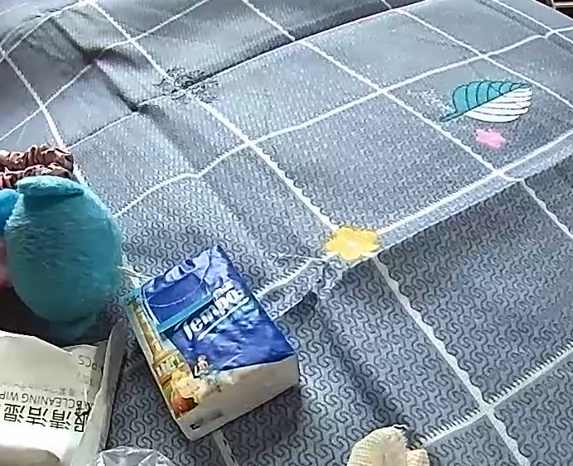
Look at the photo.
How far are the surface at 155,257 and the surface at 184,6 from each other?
11.8 in.
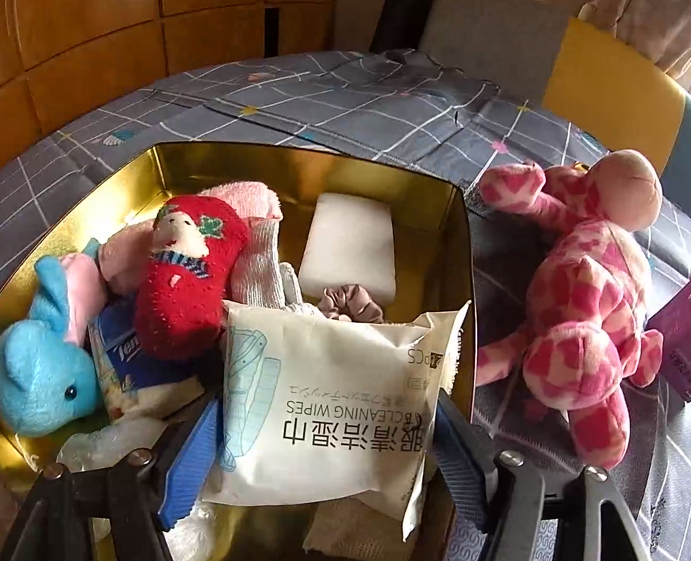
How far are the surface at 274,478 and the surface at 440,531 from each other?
2.5 in.
